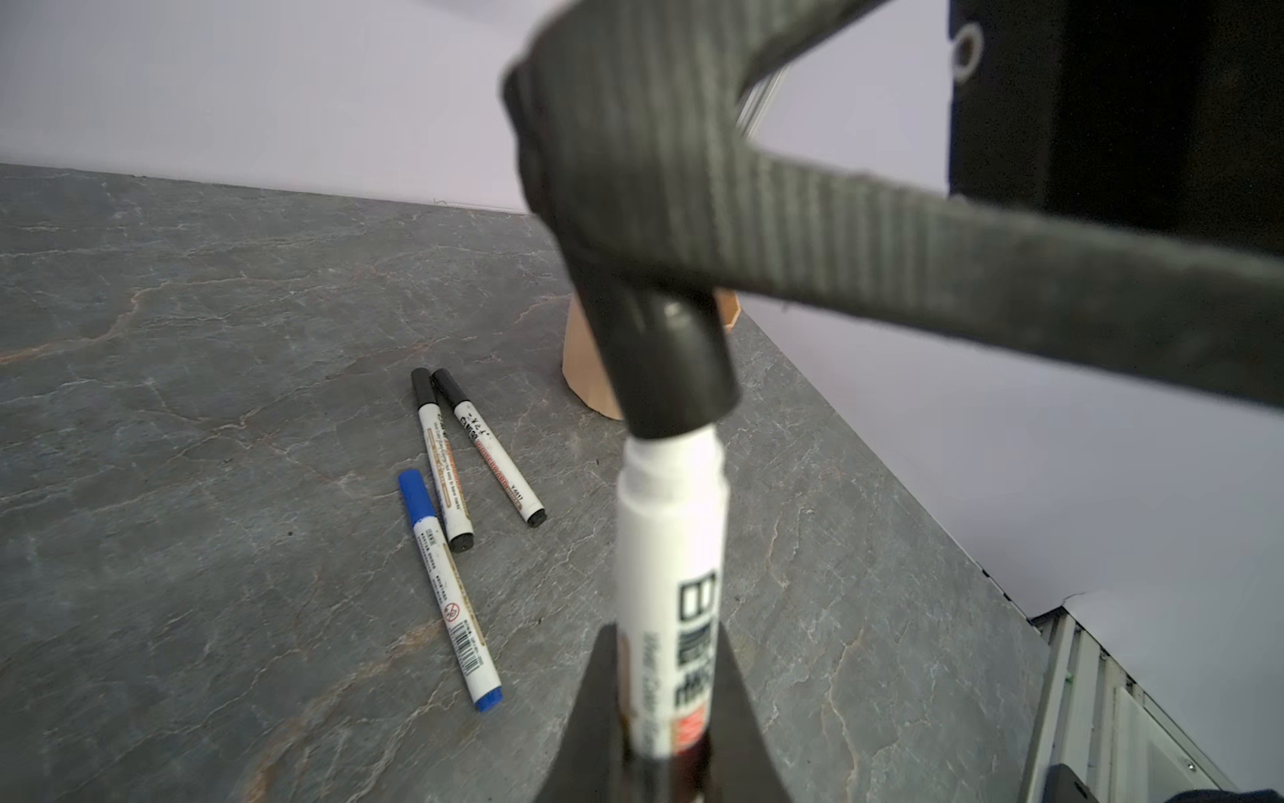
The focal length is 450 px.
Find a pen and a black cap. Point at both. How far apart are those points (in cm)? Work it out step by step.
Pen: pixel (443, 575), depth ≈ 25.1 cm
Black cap: pixel (443, 380), depth ≈ 33.9 cm
Difference in the image plane ≈ 11.2 cm
Depth difference = 33.9 − 25.1 = 8.8 cm
Distance = √(difference in the image plane² + depth difference²) = √(11.2² + 8.8²) = 14.2 cm
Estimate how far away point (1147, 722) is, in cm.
45.4
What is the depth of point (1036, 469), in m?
0.520
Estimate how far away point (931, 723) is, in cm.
34.2
